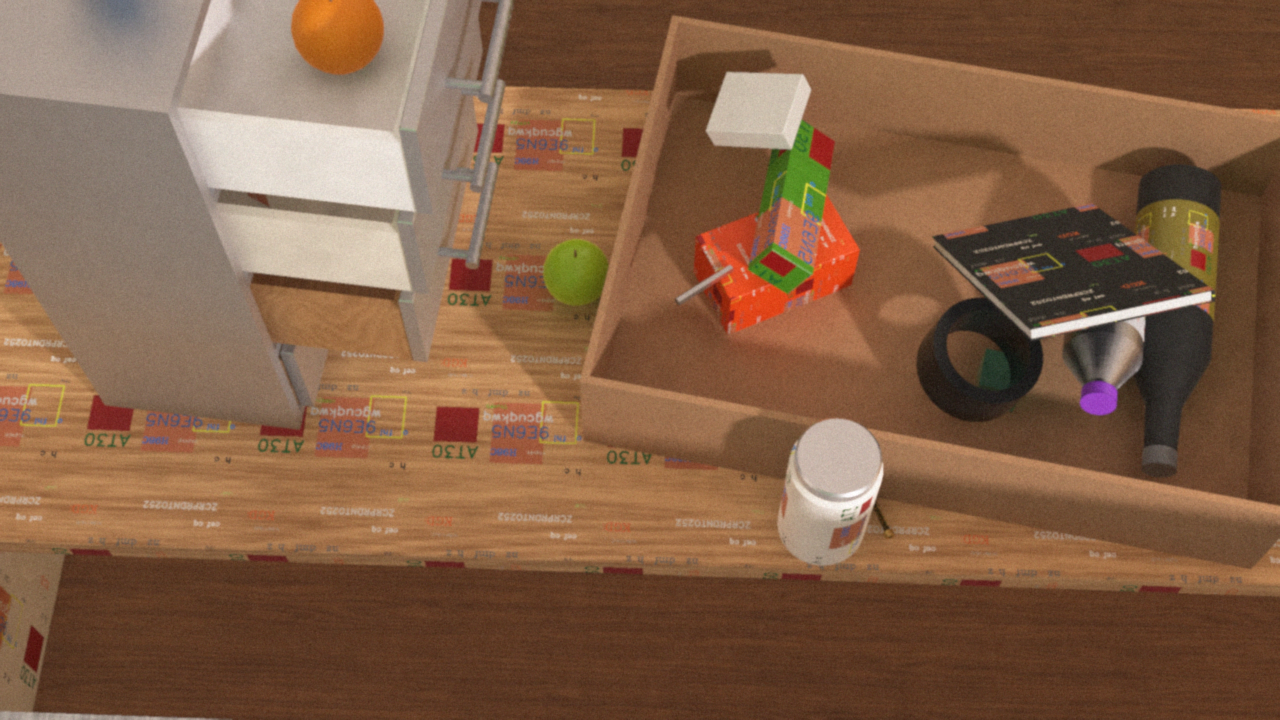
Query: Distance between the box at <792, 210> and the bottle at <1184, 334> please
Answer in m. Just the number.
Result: 0.36
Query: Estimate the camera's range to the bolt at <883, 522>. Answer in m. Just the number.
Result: 1.49
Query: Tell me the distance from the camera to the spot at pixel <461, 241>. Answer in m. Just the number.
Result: 1.63
